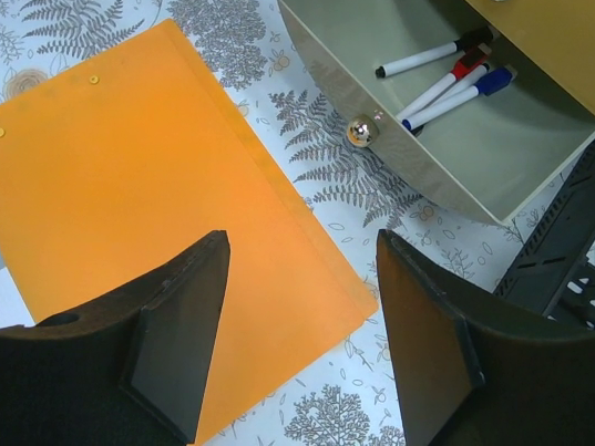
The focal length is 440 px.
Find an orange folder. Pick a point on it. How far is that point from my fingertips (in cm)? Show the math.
Where the fingertips would meet: at (301, 241), depth ≈ 14.9 cm
Orange folder: at (103, 169), depth ≈ 35.1 cm
Forward = object depth - fingertip depth = 35.1 - 14.9 = 20.2 cm
Right of the fingertips ≈ -16.2 cm
Down from the fingertips ≈ -3.2 cm
Distance = √(forward² + right² + down²) = √(20.2² + (-16.2)² + (-3.2)²) = 26.1 cm
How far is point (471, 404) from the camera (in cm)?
6.5
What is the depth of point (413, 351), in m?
0.097
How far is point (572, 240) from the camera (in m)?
0.276
